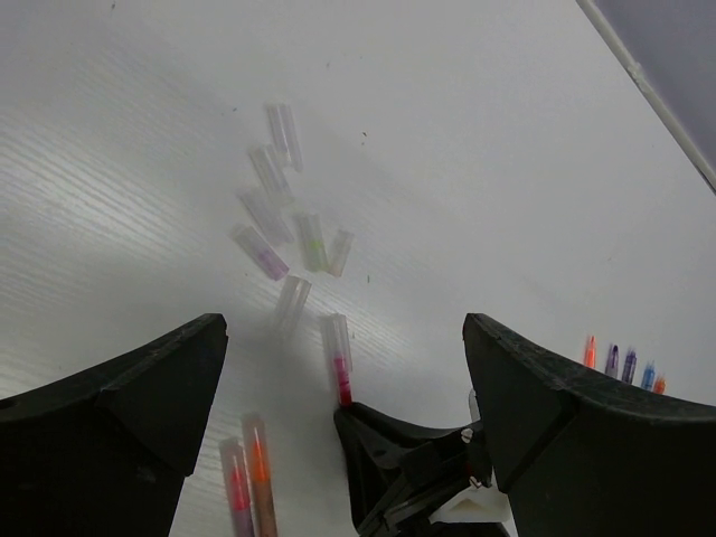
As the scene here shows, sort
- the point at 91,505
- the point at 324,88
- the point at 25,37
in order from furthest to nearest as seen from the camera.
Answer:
the point at 324,88 → the point at 25,37 → the point at 91,505

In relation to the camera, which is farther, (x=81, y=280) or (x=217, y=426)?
(x=217, y=426)

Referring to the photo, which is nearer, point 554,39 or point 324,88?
point 324,88

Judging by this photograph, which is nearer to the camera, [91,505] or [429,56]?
[91,505]

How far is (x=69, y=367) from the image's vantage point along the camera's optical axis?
237 mm

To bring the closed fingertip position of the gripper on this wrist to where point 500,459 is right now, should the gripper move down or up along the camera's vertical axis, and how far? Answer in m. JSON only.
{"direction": "down", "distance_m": 0.033}

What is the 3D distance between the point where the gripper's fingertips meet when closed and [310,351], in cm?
16.5

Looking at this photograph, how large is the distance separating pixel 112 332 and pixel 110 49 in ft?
0.521

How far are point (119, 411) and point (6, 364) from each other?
195 mm

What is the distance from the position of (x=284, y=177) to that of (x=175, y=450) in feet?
0.702

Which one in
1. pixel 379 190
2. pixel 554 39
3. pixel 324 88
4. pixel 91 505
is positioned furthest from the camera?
pixel 554 39

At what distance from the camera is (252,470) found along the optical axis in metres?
0.288

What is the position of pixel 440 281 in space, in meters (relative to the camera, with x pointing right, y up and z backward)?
(0.065, -0.005, -0.361)

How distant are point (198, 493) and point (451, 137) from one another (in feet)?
1.051

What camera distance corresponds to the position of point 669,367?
1.770 ft

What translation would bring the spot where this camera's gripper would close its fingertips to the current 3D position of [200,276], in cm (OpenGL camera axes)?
(-9.3, 1.5, -12.0)

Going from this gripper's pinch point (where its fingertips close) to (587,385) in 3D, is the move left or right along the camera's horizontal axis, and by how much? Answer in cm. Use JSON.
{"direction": "right", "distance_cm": 4.9}

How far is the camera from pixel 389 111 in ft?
1.091

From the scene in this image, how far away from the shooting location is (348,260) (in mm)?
319

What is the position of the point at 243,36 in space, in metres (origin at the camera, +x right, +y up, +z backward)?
(-0.075, 0.152, -0.277)

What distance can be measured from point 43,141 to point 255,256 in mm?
128

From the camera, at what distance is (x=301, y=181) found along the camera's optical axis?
0.300 meters

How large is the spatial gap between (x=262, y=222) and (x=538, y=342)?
0.950 ft

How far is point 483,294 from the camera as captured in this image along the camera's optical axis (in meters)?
0.385

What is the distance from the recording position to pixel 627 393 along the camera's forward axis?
80mm

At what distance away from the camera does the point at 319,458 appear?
0.312m

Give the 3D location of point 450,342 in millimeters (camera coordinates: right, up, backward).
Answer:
(75, -57, -368)
